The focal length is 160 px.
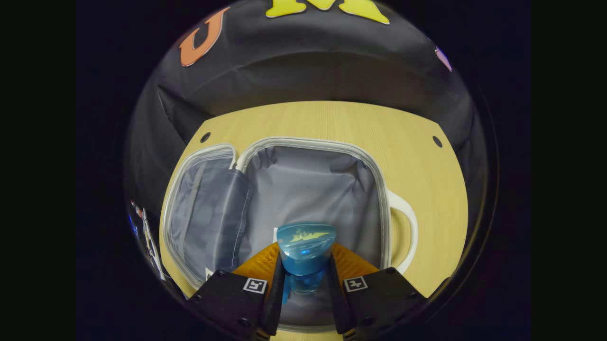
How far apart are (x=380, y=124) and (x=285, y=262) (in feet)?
1.337

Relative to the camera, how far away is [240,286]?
0.063 m

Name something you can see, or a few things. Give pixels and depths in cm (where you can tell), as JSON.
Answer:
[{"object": "small suitcase", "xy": [379, 189]}, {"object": "wooden table", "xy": [332, 118]}, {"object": "white handle", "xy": [403, 227], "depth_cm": 23.0}, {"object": "blue bottle", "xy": [305, 238], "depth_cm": 10.3}]

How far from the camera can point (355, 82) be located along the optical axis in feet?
1.309

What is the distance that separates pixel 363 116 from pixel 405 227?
1.078ft

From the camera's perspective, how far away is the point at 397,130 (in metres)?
0.326

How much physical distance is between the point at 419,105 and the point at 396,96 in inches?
4.56

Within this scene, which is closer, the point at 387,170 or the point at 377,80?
the point at 387,170

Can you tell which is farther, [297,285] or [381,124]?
[381,124]

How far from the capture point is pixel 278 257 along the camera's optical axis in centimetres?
10.9

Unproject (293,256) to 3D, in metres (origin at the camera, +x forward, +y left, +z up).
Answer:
(0.094, 0.005, -0.055)

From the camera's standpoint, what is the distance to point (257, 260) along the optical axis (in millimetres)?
102

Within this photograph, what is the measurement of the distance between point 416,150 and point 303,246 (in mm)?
355

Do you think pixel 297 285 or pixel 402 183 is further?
pixel 402 183

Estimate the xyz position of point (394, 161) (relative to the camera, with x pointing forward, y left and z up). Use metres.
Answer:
(0.283, -0.194, 0.055)

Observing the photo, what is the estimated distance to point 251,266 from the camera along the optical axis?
92mm

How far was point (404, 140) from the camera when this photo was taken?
1.001ft

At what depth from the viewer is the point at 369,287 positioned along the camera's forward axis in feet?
0.198
